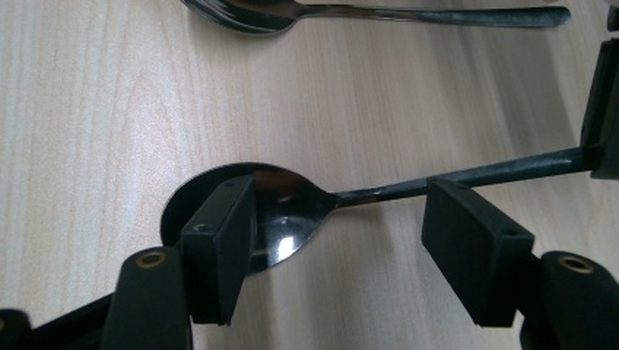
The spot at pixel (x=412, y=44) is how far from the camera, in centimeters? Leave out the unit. 13.9
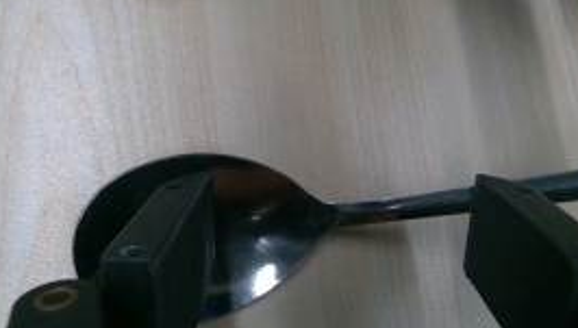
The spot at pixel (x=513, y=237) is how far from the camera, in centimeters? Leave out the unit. 7.6
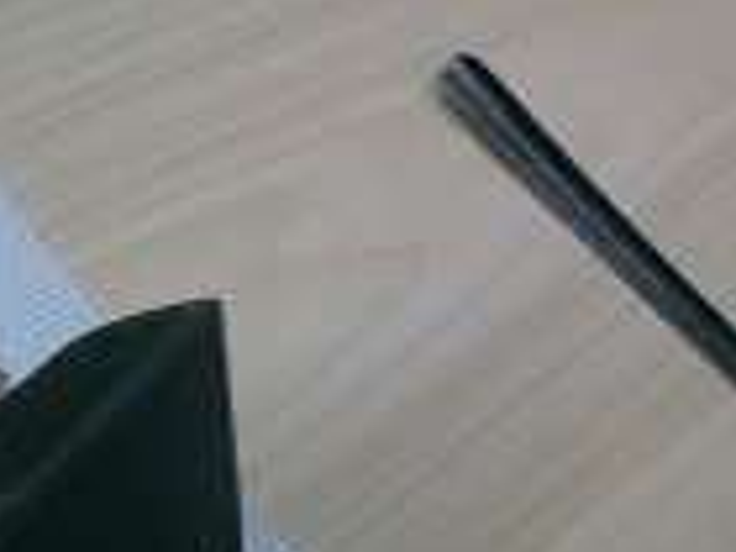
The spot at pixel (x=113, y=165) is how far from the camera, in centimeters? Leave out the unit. 18.9
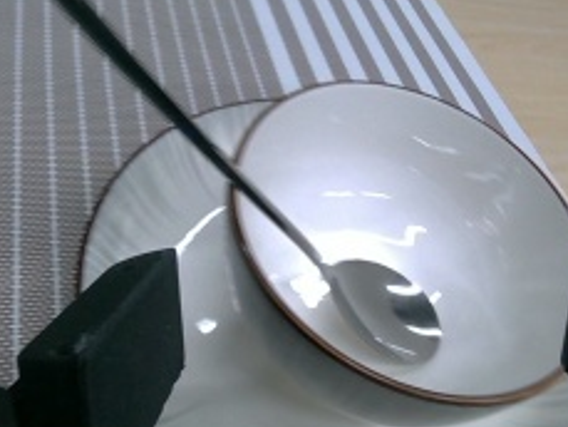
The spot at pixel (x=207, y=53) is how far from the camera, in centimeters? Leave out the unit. 30.4
